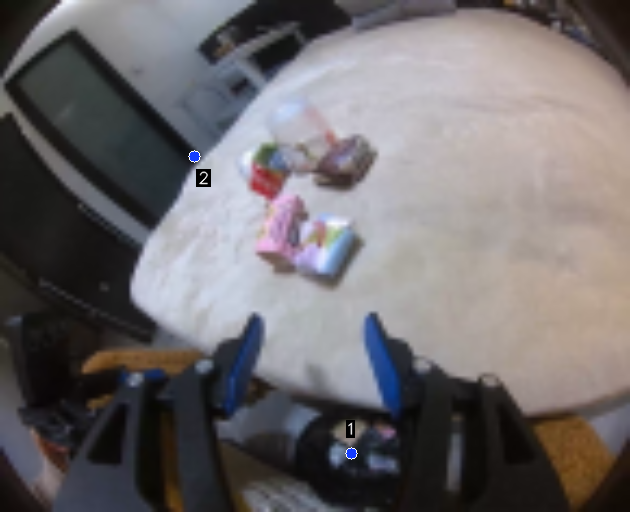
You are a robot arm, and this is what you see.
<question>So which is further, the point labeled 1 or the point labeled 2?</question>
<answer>the point labeled 2</answer>
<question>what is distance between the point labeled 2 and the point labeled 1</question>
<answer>~195.8 cm</answer>
